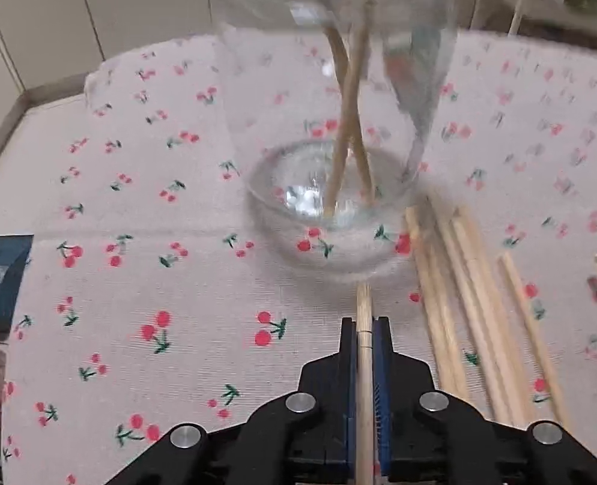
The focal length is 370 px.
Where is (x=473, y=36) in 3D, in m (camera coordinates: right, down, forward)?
(0.147, -0.182, 0.263)

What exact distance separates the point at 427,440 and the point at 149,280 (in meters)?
0.13

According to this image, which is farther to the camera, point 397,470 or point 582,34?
point 582,34

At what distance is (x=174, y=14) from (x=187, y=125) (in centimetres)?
91.7

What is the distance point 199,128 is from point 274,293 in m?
0.12

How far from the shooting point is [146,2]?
819mm

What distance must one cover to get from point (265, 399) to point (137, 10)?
3.615 feet

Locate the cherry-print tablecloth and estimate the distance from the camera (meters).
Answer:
(133, 326), 0.145 meters

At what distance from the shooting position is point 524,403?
117mm

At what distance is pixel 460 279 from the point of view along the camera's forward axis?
5.89 inches

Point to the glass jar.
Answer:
[331, 98]

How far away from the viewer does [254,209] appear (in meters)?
0.18

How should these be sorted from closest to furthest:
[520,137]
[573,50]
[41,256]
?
[41,256], [520,137], [573,50]

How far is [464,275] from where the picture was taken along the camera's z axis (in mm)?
151

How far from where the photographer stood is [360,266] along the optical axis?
0.16 metres

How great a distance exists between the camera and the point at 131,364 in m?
0.14

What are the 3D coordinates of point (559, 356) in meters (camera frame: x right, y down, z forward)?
(0.110, 0.051, 0.125)

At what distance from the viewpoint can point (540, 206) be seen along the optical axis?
169 mm

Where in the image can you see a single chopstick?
[364, 476]

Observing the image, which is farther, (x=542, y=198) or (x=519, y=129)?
(x=519, y=129)
